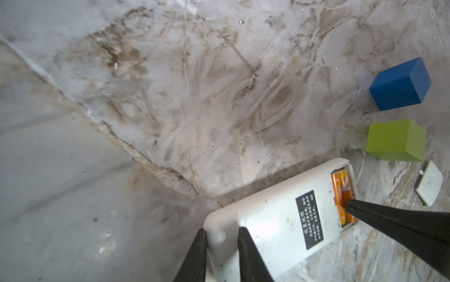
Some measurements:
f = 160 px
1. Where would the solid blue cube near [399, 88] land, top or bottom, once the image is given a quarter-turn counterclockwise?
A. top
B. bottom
A
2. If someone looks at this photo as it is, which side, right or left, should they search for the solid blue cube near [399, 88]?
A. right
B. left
A
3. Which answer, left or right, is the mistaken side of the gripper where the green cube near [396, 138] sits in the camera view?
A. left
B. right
A
